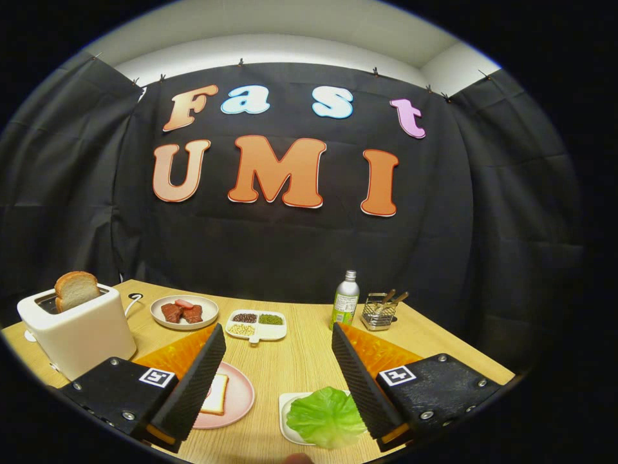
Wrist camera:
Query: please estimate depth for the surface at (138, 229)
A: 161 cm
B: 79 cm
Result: B
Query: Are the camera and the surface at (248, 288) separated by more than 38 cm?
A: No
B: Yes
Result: B
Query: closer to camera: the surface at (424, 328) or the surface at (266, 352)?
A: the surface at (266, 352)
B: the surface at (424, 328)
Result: A
